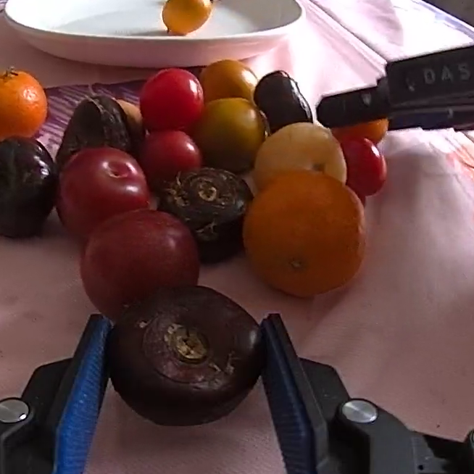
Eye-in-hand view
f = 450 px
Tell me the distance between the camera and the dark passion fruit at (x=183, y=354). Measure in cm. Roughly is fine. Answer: 11 centimeters
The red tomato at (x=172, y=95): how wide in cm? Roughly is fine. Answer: 3 centimeters
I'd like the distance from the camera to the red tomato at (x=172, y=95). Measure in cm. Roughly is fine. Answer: 20 centimeters
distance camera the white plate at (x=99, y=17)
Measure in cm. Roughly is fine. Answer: 38 centimeters
